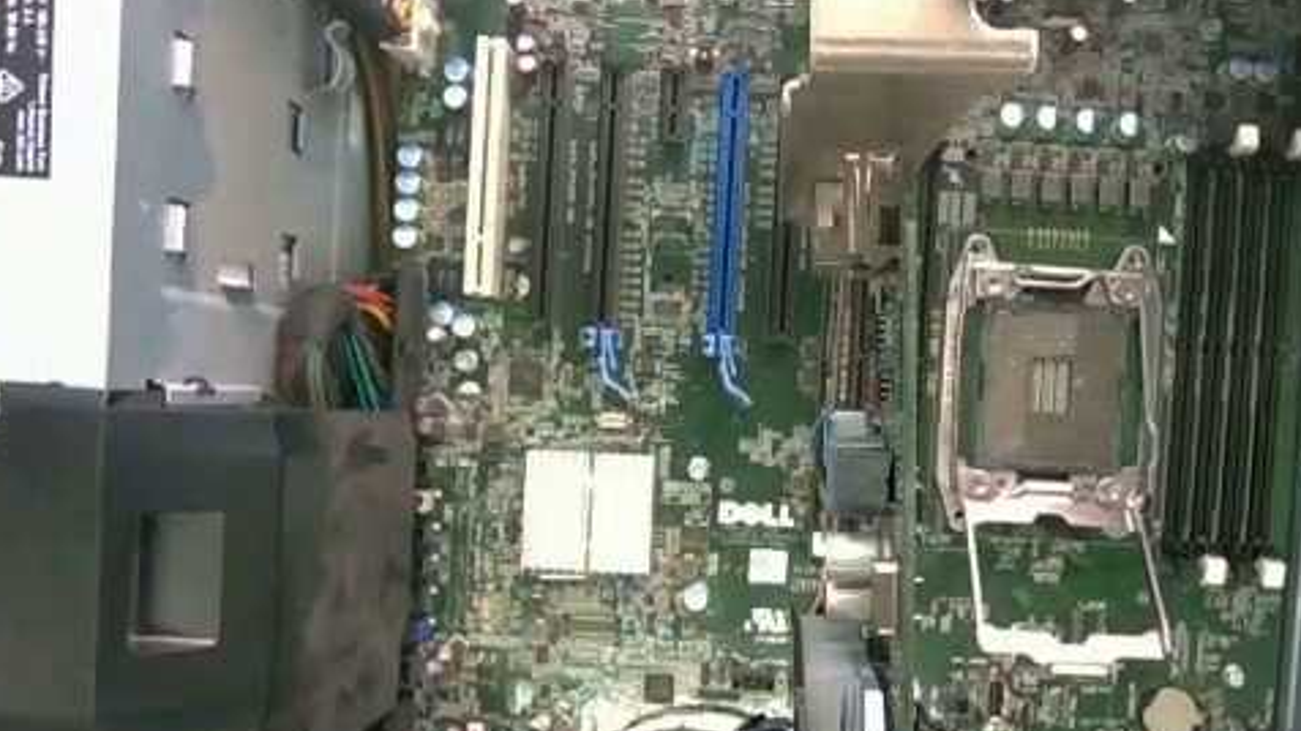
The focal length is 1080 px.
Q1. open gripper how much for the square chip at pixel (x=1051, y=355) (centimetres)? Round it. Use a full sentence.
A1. The square chip at pixel (x=1051, y=355) has a width of 5 cm.

